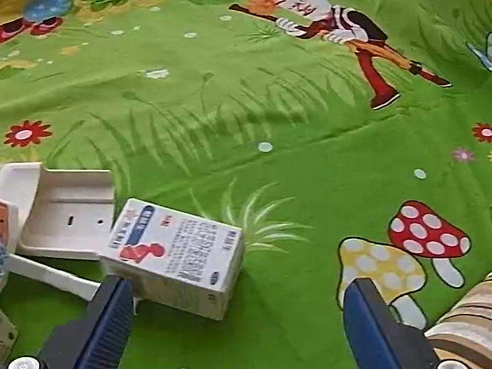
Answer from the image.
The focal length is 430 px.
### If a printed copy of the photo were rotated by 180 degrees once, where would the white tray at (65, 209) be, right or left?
right

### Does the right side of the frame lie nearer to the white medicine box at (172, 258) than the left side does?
no

